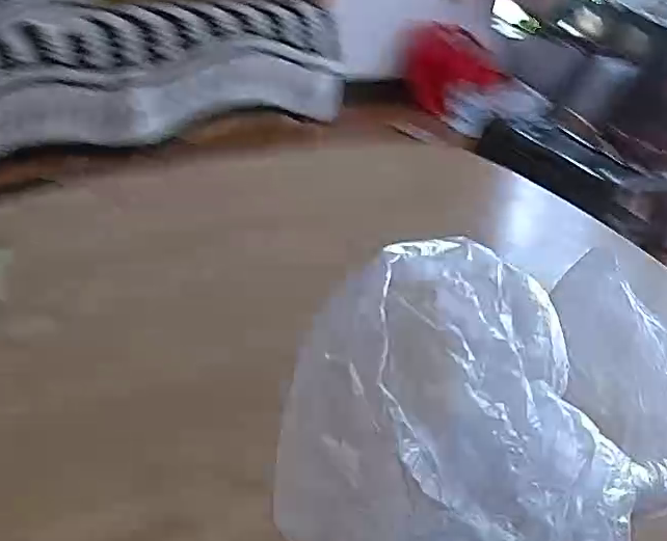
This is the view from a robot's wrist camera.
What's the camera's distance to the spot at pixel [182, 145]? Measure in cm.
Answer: roughly 117.3 cm
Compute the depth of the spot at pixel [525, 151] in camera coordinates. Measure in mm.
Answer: roughly 1433 mm
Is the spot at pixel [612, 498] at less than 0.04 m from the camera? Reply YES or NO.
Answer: NO
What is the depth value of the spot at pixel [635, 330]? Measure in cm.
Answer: roughly 10.0 cm
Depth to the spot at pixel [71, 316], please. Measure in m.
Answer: roughly 0.394 m
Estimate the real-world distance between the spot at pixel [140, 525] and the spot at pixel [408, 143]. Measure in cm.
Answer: roughly 55.3 cm
